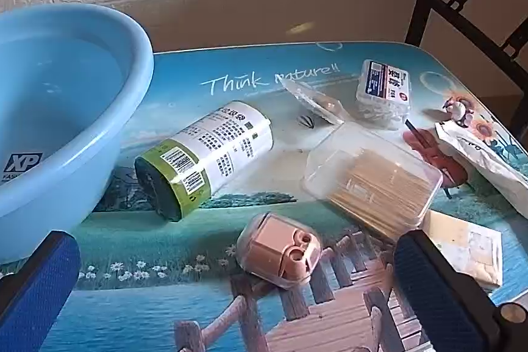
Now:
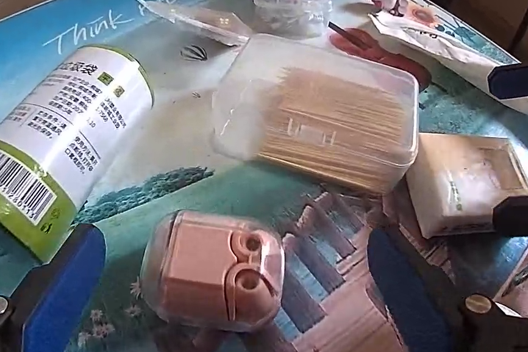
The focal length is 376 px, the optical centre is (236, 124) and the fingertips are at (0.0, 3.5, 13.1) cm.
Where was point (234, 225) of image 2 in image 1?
[299, 226]
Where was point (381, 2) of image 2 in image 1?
[451, 113]
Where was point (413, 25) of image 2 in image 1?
[468, 136]
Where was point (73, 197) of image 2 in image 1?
[212, 188]
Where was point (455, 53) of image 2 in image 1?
[489, 164]
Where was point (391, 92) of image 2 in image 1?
[427, 181]
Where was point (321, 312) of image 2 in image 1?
[332, 296]
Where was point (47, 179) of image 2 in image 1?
[203, 172]
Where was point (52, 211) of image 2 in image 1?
[199, 191]
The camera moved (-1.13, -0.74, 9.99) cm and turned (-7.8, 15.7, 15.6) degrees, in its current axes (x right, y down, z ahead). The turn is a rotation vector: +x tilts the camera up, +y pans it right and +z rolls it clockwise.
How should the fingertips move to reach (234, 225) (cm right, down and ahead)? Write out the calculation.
Same point in image 1: (299, 226)
Lens distortion: small
With the camera's turn undone = (299, 226) rotated by (7.8, -15.7, -15.6) degrees = (213, 166)
Shift in y = 166 - 225 = -59 px
Pixels from centre = 166 - 124 = 42 px
Depth = (focal length × move down - pixels from centre × move ahead) / shift = (376 × (-0.74) - 42 × 9.99) / (-59) = (-278.24 - 419.58) / (-59) = -697.82 / (-59) = 11.8 cm
Right of the camera = (x - centre x) × depth / focal length = (234 - 236) × 11.8 / 376 = -0.1 cm
Down from the camera = (y - centre y) × depth / focal length = (225 - 124) × 11.8 / 376 = 3.2 cm
Offset = (right, down, depth) - fingertips = (-0.1, 3.2, 11.8) - (0.0, 3.5, 13.1) = (-0.1, -0.3, -1.3) cm
Is that point where the fingertips would close? yes
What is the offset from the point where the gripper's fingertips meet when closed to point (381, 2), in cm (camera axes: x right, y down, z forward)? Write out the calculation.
Same point in image 1: (451, 113)
Lens distortion: too large to triangulate
Depth by eye ≈ 26.9 cm
Right of the camera ≈ 11.4 cm
Down from the camera ≈ -9.6 cm
Offset = (right, down, depth) - fingertips = (11.4, -9.6, 26.9) - (0.0, 3.5, 13.1) = (11.4, -13.1, 13.8) cm
Is that point where the fingertips would close? no
